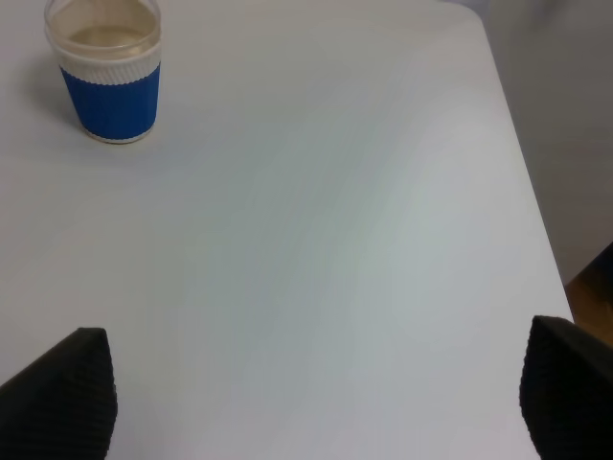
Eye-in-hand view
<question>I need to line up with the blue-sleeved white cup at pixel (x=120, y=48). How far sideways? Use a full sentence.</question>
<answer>The left-right offset of the blue-sleeved white cup at pixel (x=120, y=48) with respect to the end effector is 9.3 centimeters to the left.</answer>
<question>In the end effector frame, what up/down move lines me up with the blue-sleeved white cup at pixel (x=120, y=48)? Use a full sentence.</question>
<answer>The vertical component of the blue-sleeved white cup at pixel (x=120, y=48)'s offset from the gripper axis, in the wrist image, is 4.3 centimeters up.</answer>
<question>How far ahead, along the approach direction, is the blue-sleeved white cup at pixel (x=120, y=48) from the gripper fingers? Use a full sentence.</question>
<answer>Counting only the direction the gripper points, the blue-sleeved white cup at pixel (x=120, y=48) is ahead of the jaw tips by 22.2 centimeters.</answer>
